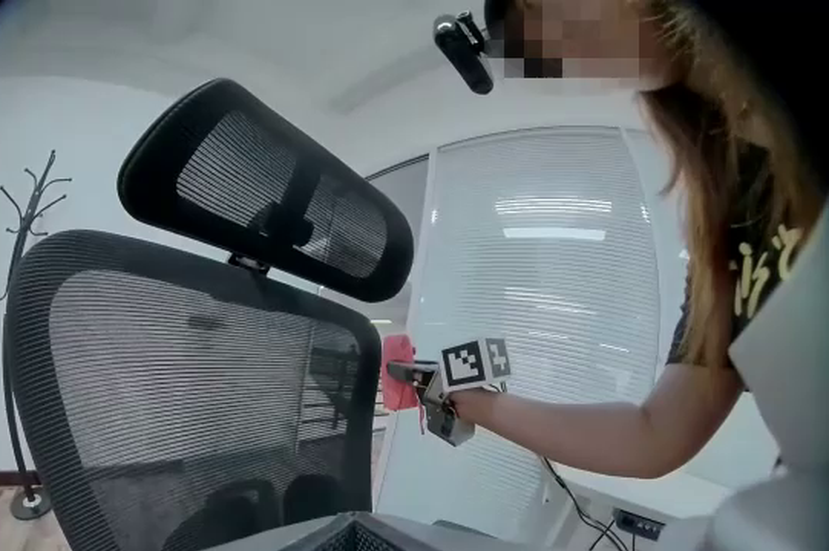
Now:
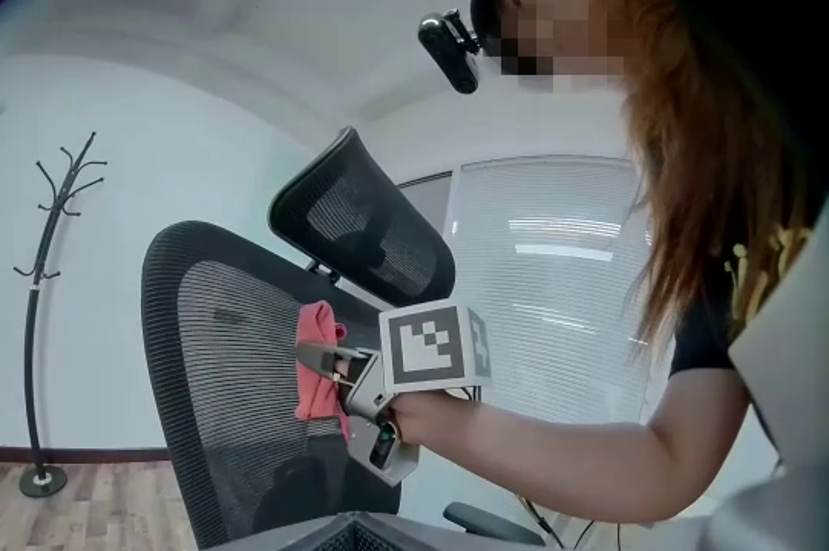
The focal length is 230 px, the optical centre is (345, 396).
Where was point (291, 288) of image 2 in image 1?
[196, 286]
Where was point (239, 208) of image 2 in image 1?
hidden
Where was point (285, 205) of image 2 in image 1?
[140, 187]
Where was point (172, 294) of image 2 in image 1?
[42, 316]
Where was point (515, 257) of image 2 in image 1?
[504, 242]
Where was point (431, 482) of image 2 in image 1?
[426, 489]
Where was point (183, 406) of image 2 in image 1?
[59, 440]
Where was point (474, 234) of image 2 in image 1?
[457, 222]
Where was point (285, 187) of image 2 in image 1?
[134, 166]
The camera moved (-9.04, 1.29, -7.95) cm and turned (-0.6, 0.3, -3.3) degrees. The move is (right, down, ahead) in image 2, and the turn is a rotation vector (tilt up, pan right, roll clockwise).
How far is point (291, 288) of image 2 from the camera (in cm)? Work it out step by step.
Match in image 1: (196, 286)
Lens distortion: too large to triangulate
Estimated depth ≈ 30.3 cm
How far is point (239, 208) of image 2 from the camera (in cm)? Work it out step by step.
Match in image 1: hidden, so can't triangulate
Estimated depth ≈ 115.5 cm
